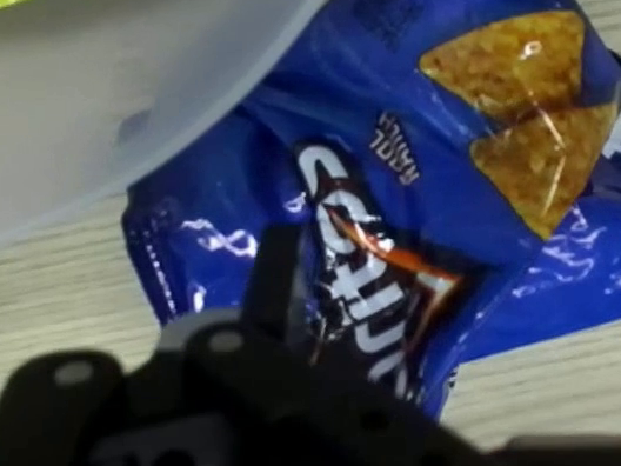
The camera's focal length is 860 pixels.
Question: How far away from the viewer does the spot at <580, 106> sit?
Answer: 0.177 m

Question: Find the depth of the spot at <458, 48>.
Answer: 0.178 m

Question: For the spot at <185, 337> and the spot at <342, 265>, which is farther from the camera?
Answer: the spot at <342, 265>

Question: How long would a straight line from the spot at <580, 106> to the spot at <185, 337> be?
Answer: 0.101 m

Question: Where along the depth axis is the spot at <55, 306>, counting from the camera?
Answer: 0.248 m

Question: What's the camera depth reading for the spot at <184, 191>?
Answer: 0.191 m

Question: How far away does the spot at <99, 160> sit from the point where this was shot?
Answer: 0.159 m

